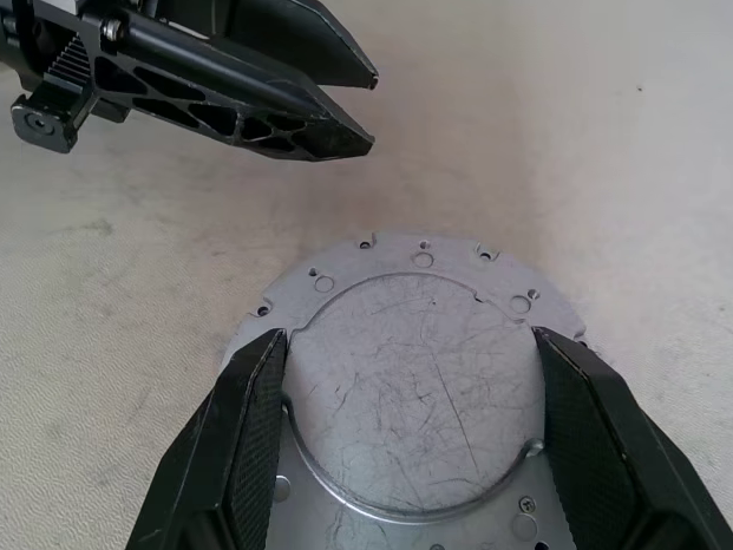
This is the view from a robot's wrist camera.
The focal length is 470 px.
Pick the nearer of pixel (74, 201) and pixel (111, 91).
Pixel (111, 91) is nearer.
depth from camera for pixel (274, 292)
Pixel (274, 292) sits about 115mm away.
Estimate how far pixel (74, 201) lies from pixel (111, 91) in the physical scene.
Straight line: 86mm.
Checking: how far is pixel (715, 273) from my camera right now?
Close to 171mm.
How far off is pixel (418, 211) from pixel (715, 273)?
Roughly 110mm in a straight line.
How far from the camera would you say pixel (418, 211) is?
It's about 182mm away.
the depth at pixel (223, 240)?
Roughly 170mm from the viewpoint.
